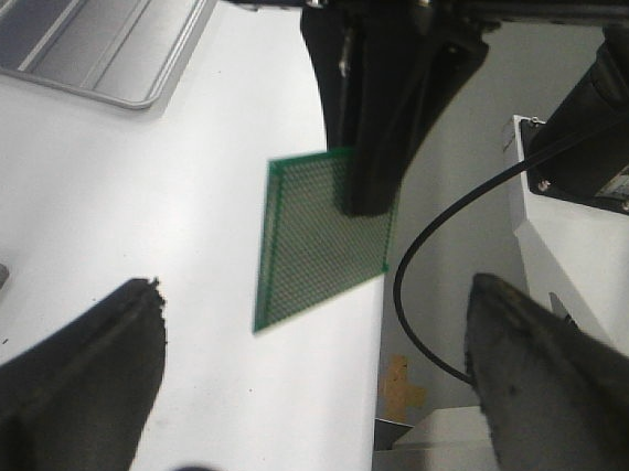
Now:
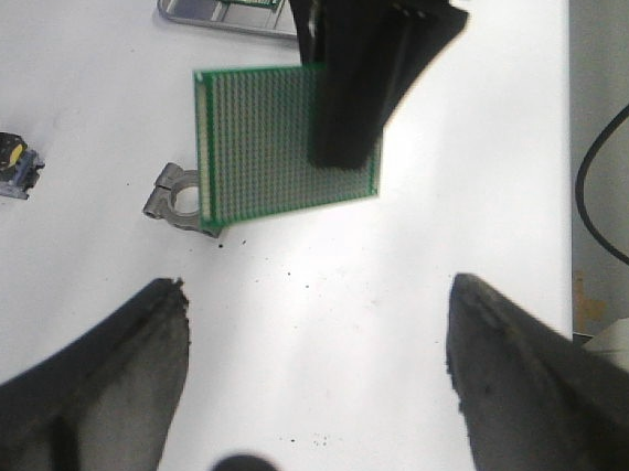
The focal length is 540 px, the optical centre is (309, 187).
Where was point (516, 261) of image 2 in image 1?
[323, 373]
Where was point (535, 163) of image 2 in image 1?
hidden
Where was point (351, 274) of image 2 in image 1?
hidden
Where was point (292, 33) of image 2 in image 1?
[116, 99]
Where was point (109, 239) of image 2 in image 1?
out of view
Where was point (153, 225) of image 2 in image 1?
out of view
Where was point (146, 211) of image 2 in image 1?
out of view
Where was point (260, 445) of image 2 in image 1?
out of view
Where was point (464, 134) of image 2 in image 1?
hidden
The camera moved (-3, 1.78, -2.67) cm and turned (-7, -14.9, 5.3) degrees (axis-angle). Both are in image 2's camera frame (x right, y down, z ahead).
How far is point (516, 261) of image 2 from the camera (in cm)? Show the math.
Same point in image 1: (323, 373)
Lens distortion: small
Corrected for the turn = (323, 373) rotated by (7, 14.9, -5.3) degrees = (479, 300)
Disparity in y = 300 - 261 = 39 px
Pixels from centre = 300 - 187 = 113 px
Depth = (focal length * move down - pixels from centre * move ahead) / disparity = (540 * 1.78 - 113 * (-2.67)) / 39 = (961.2 - (-301.71)) / 39 = 1262.91 / 39 = 32.4 cm
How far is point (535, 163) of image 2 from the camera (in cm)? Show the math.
Same point in image 1: hidden, so can't triangulate
Estimated depth ≈ 36.4 cm
